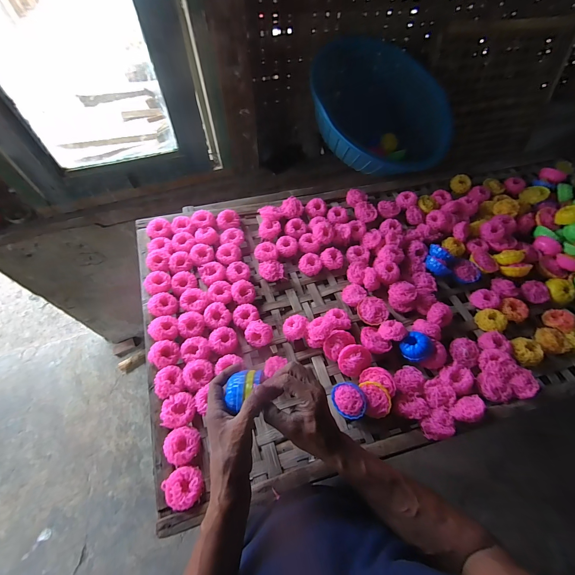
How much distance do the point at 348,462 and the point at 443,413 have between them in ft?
0.66

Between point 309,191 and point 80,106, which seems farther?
point 80,106

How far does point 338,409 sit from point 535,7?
132.9 centimetres

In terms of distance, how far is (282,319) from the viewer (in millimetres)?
588

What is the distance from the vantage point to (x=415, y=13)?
785 mm

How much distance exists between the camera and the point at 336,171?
1.03 m

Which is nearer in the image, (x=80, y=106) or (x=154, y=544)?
(x=154, y=544)

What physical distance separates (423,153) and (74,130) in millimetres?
1353

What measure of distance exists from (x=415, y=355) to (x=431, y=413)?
0.10 m

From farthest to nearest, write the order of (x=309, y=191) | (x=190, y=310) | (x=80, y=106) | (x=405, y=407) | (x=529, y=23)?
(x=80, y=106)
(x=529, y=23)
(x=309, y=191)
(x=190, y=310)
(x=405, y=407)

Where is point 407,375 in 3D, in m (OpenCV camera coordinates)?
(0.215, 0.158, 0.500)

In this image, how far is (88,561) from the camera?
1.04 m

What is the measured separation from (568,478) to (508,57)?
1690 mm

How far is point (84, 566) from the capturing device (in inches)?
40.76

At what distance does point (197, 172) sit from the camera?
0.86 meters

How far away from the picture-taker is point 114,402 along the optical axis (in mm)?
1292

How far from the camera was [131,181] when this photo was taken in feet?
2.66

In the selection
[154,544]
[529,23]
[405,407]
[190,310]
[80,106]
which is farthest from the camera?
[80,106]

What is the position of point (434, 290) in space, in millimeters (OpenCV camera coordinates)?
(311, 7, 590)

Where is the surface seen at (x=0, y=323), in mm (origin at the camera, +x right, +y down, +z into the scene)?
(-1489, 187, 1447)

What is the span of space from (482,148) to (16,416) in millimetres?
2308

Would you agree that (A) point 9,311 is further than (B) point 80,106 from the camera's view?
Yes

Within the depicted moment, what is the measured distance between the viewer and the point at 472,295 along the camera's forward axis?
599 millimetres
